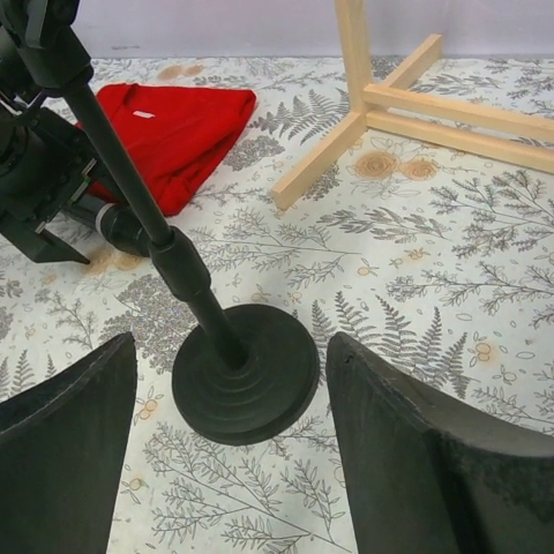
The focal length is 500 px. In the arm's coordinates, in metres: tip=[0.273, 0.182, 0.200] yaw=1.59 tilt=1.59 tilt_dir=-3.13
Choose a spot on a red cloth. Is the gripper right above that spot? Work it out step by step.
Red cloth: pixel (179, 143)
Where the gripper would land: (338, 523)
Gap right in the image ≈ -0.109 m
Gap up in the image ≈ 0.372 m
Image right, in the arm's axes = (cos(yaw), sin(yaw)) = (cos(1.59), sin(1.59)) = (-0.019, 1.000)
Image up, in the arm's axes = (-sin(yaw), cos(yaw)) = (-1.000, -0.019)
Move = gap right × image right + gap up × image up = -0.109 × (-0.019, 1.000) + 0.372 × (-1.000, -0.019) = (-0.370, -0.116) m
New position = tip + move = (0.273, 0.182) + (-0.370, -0.116) = (-0.097, 0.066) m
Length of the move = √((-0.370)² + (-0.116)²) = 0.388 m
Lined up (within 0.02 m)? 0.388 ≥ 0.02, so no
